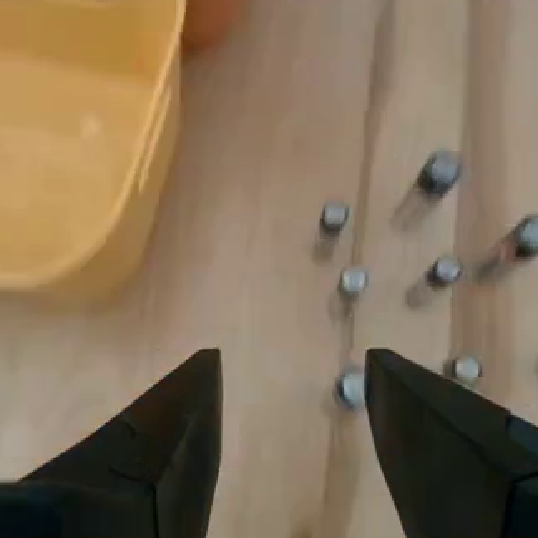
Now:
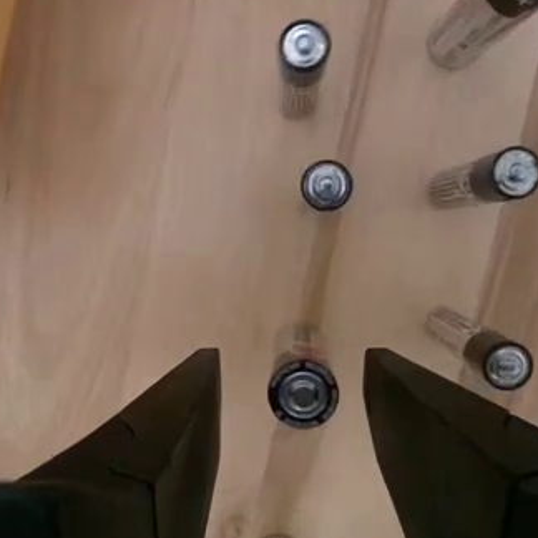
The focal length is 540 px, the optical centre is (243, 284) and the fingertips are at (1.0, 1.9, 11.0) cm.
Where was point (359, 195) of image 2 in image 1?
[366, 297]
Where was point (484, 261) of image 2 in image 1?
[447, 336]
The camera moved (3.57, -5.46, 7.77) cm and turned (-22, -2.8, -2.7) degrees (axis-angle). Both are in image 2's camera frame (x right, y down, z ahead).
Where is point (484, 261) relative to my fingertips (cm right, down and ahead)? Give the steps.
Match in image 1: (447, 336)
Lens distortion: small
Corrected for the turn = (447, 336) rotated by (22, 2.8, 2.7) degrees = (488, 134)
Parallax in y = 134 - 261 = -127 px
Pixels from centre = 134 - 284 = -150 px
Depth = (focal length × move down - pixels from centre × move ahead) / parallax = (540 × (-5.46) - (-150) × 7.77) / (-127) = (-2948.4 - (-1165.5)) / (-127) = -1782.9 / (-127) = 14.0 cm
Right of the camera = (x - centre x) × depth / focal length = (484 - 243) × 14.0 / 540 = 6.2 cm
Down from the camera = (y - centre y) × depth / focal length = (261 - 284) × 14.0 / 540 = -0.6 cm
Offset = (right, down, depth) - fingertips = (6.2, -0.6, 14.0) - (1.0, 1.9, 11.0) = (5.2, -2.5, 3.0) cm
If I closed now, would that point be between the fingertips? no
